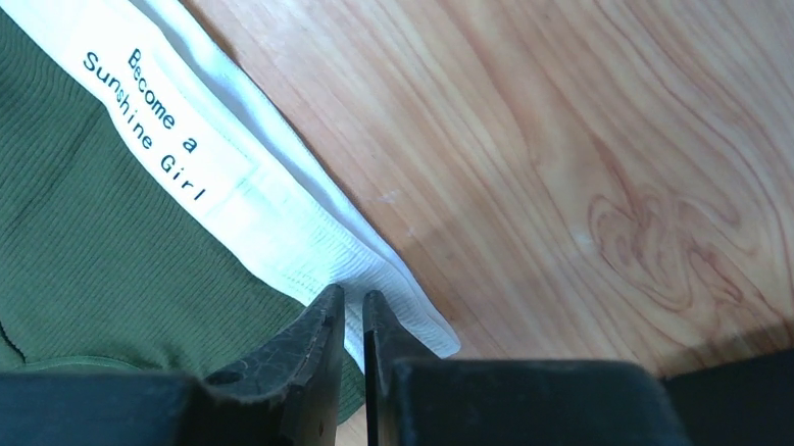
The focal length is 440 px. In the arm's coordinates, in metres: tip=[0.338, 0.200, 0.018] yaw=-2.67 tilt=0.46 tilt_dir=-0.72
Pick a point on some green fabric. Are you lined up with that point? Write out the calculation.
Green fabric: at (87, 275)
Where the gripper would land: (354, 291)
Gap right in the image ≈ -0.110 m
Gap up in the image ≈ -0.004 m
Image right, in the arm's axes = (cos(yaw), sin(yaw)) = (cos(-2.67), sin(-2.67)) = (-0.891, -0.454)
Image up, in the arm's axes = (-sin(yaw), cos(yaw)) = (0.454, -0.891)
Move = gap right × image right + gap up × image up = -0.110 × (-0.891, -0.454) + (-0.004) × (0.454, -0.891) = (0.096, 0.054) m
Target = tip + move = (0.338, 0.200) + (0.096, 0.054) = (0.434, 0.254) m
Distance to move = √(0.096² + 0.054²) = 0.110 m
Lined up (within 0.02 m)? 0.110 ≥ 0.02, so no
